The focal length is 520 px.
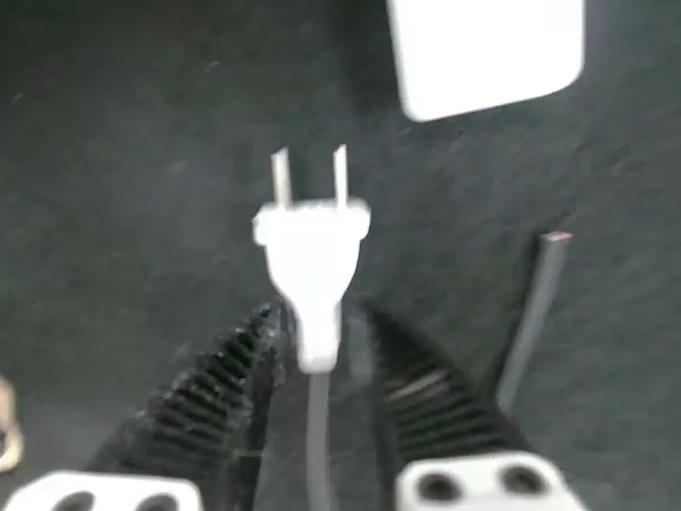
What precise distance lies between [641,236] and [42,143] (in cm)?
15.6

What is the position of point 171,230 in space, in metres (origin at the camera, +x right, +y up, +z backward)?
(-0.046, 0.007, -0.141)

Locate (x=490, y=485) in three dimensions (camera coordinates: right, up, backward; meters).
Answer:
(0.022, -0.033, -0.076)

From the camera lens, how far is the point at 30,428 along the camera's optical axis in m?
0.18

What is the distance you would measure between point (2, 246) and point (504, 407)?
15.9 cm

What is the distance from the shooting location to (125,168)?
133mm

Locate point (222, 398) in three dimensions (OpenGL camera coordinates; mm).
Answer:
(-22, -26, -96)

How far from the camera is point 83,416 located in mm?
177

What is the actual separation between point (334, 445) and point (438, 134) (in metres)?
0.11

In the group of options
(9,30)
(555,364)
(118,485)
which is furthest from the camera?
(555,364)

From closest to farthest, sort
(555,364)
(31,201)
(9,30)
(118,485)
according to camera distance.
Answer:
(118,485) < (9,30) < (31,201) < (555,364)

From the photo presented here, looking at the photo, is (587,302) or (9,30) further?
(587,302)

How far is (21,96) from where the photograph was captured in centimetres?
12.5

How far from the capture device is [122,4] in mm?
114

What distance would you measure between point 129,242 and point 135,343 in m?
0.04

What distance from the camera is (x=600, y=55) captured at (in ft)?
0.38

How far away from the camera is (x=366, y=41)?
0.381 feet

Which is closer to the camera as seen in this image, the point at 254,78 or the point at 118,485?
the point at 118,485

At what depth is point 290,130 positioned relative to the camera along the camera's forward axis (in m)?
0.13

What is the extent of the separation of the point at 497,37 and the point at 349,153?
0.04 m

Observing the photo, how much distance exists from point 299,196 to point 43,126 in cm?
6.6

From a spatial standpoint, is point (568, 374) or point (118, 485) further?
point (568, 374)

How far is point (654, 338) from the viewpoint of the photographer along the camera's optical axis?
0.506ft
